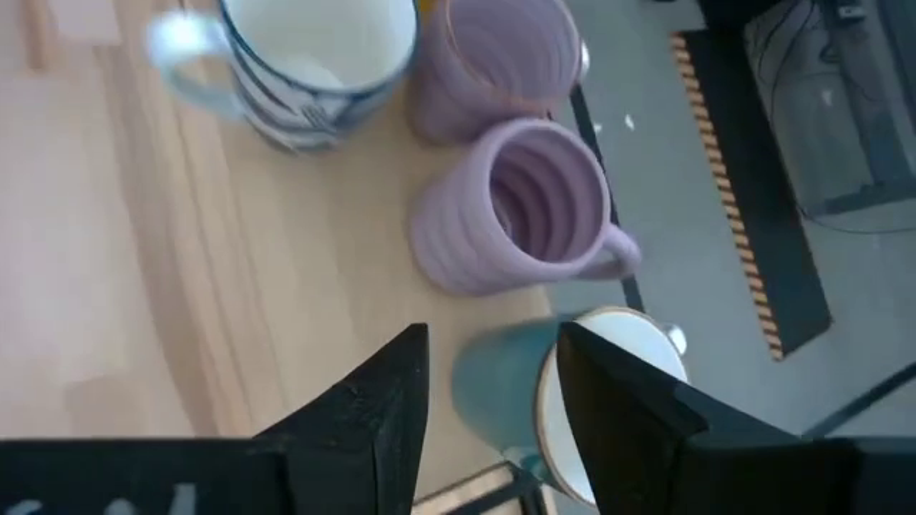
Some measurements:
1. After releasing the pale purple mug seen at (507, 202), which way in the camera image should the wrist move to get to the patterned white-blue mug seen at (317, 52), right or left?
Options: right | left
left
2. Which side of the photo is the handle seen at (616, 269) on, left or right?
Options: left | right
right
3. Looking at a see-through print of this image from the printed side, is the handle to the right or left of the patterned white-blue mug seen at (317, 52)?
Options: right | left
right
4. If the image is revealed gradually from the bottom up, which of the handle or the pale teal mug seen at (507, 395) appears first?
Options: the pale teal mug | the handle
the pale teal mug
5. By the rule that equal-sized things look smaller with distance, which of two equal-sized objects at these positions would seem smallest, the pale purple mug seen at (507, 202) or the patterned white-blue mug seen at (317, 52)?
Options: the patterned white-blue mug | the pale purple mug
the pale purple mug
